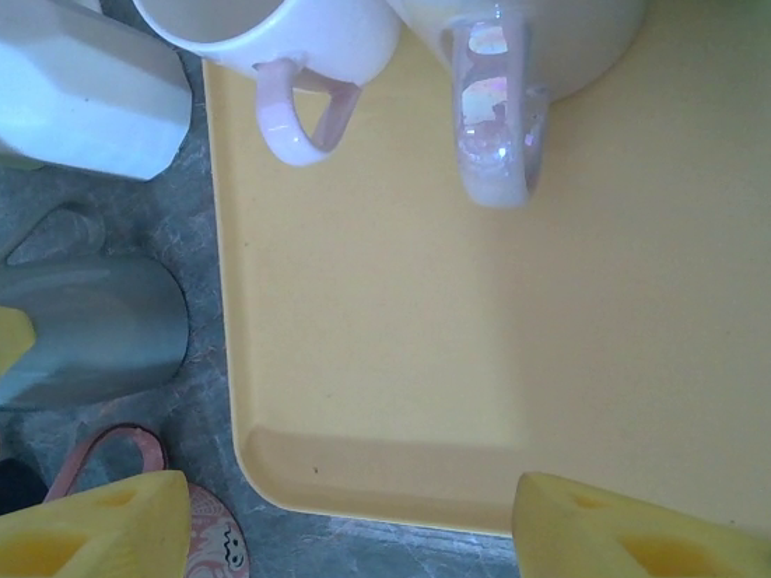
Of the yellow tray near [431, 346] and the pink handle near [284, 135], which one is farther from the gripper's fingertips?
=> The yellow tray.
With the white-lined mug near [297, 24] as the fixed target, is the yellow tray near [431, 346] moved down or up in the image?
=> Up.
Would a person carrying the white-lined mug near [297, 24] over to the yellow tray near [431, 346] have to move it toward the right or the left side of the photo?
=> Right.
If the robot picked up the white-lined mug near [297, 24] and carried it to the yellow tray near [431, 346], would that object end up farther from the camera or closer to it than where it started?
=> Farther.
